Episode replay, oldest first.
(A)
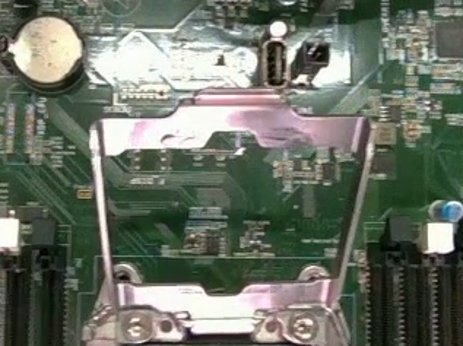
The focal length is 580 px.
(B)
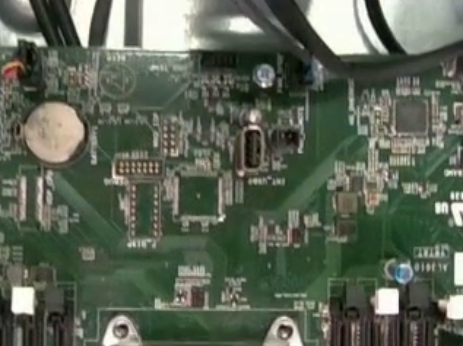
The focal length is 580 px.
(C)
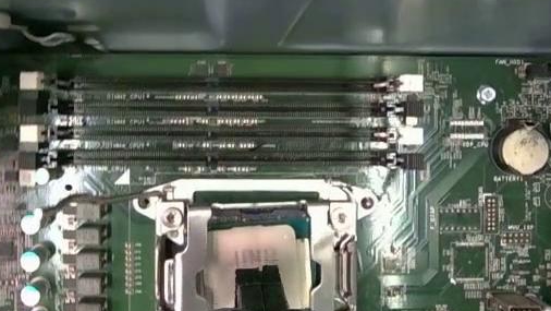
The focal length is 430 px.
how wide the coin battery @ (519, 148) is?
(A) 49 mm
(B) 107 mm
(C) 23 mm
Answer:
(C) 23 mm
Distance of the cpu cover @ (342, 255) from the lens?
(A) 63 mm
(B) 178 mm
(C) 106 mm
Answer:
(B) 178 mm
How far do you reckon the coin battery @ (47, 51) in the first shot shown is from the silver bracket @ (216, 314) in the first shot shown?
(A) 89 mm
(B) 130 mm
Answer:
(A) 89 mm
